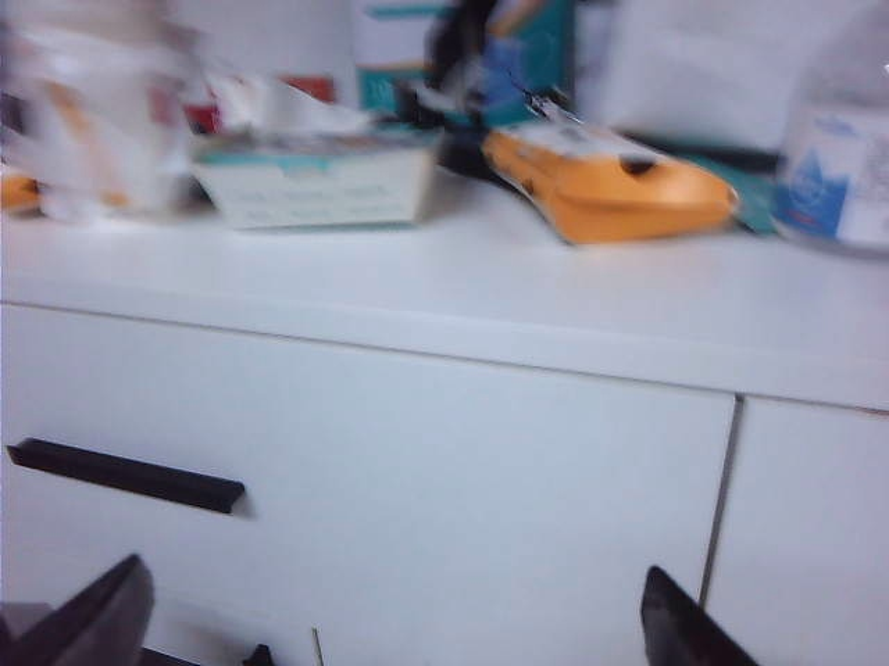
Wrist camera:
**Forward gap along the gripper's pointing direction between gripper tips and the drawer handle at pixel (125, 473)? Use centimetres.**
17.8 centimetres.

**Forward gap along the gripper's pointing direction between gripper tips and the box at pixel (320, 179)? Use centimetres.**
26.2 centimetres.

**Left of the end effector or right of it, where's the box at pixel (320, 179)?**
Left.

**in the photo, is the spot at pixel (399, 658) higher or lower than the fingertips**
Lower.

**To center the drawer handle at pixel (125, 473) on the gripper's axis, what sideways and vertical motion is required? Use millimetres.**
Left: 166 millimetres and down: 156 millimetres.

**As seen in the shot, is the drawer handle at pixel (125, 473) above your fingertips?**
Yes.

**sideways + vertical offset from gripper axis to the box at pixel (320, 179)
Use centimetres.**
Left: 6.6 centimetres and down: 2.4 centimetres.

